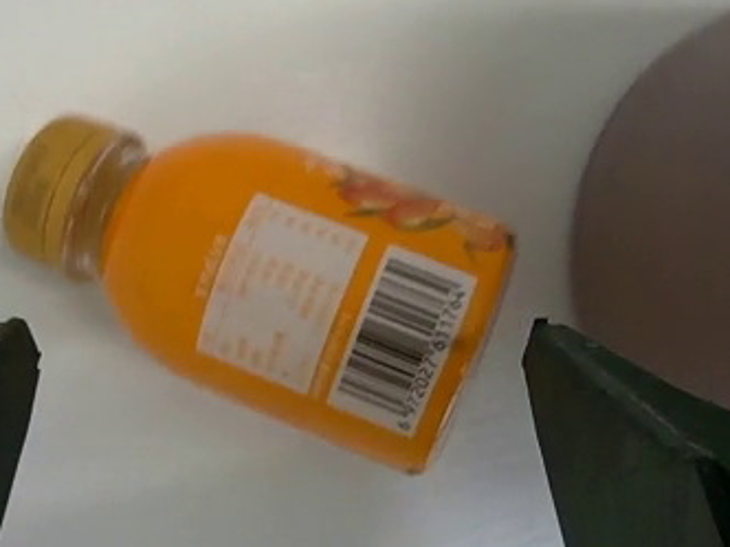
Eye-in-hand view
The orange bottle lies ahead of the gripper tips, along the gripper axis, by 2.0 cm.
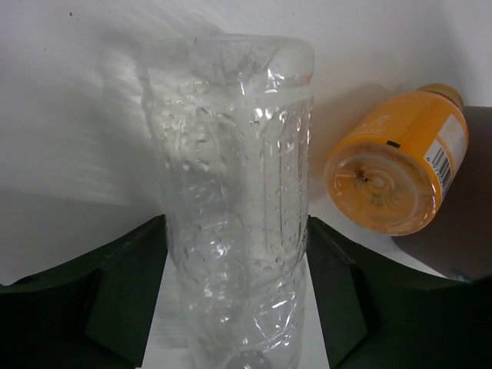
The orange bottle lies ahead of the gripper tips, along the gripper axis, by 1.9 cm.
